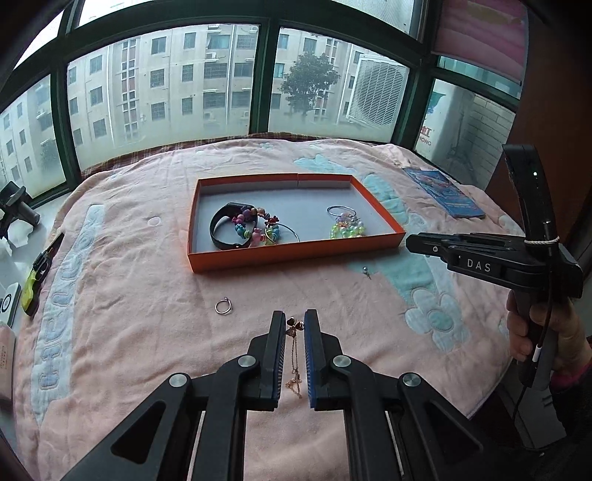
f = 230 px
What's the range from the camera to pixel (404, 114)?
73.5 centimeters
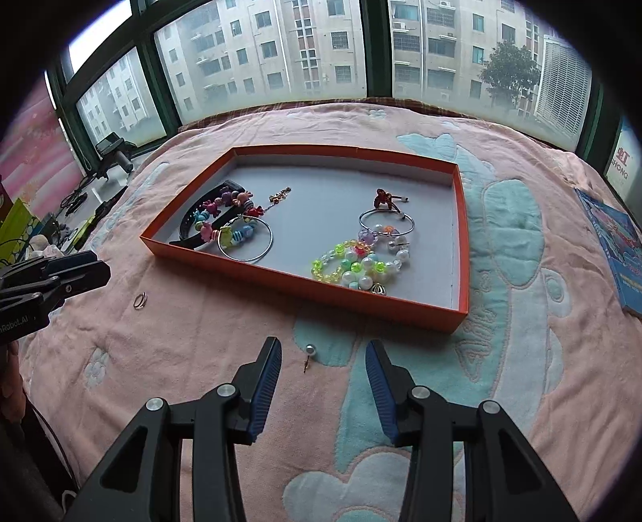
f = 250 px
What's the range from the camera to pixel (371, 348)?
11.0 centimeters
